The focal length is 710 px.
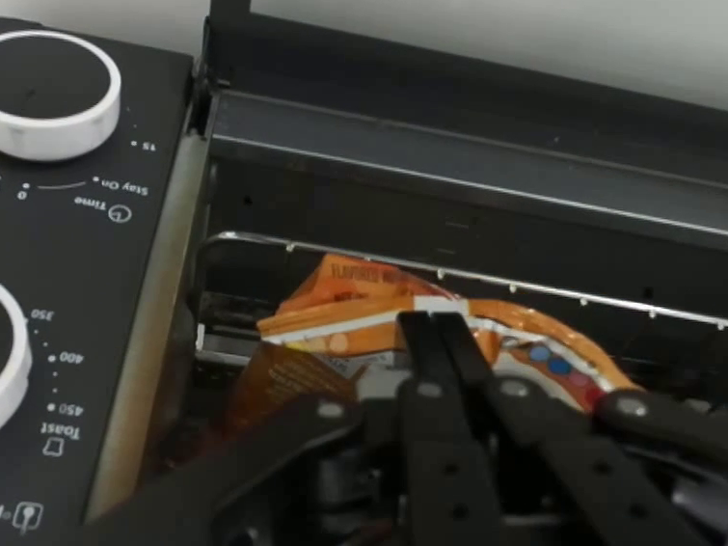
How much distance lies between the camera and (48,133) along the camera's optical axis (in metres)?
0.188

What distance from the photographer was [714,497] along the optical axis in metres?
0.114

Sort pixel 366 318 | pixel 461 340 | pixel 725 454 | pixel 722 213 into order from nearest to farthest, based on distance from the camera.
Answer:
pixel 725 454, pixel 461 340, pixel 366 318, pixel 722 213

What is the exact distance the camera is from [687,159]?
272mm

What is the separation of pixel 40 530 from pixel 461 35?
186 mm

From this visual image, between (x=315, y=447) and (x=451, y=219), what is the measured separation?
16.6 cm

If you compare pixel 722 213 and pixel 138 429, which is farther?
pixel 722 213

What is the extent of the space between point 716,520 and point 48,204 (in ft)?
0.565

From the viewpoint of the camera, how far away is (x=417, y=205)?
10.28 inches

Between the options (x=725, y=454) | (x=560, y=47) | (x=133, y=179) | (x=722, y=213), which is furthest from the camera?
(x=722, y=213)

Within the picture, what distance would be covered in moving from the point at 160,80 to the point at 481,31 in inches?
4.18

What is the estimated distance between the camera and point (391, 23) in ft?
0.751

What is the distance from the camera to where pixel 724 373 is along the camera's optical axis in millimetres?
306

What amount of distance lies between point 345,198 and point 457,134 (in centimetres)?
4.6

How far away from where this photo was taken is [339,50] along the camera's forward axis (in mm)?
235

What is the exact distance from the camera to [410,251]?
28.2 centimetres

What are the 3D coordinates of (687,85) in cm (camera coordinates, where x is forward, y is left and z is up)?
(24.6, -10.6, 6.2)

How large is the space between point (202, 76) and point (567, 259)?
0.155 metres

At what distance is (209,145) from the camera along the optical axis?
23.6cm

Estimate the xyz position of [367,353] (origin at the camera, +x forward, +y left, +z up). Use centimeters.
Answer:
(17.9, -0.1, -2.0)

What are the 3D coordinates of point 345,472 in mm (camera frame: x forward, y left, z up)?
(121, 3, -34)

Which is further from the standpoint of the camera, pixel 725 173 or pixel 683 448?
pixel 725 173

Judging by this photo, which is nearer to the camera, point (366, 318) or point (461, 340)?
point (461, 340)
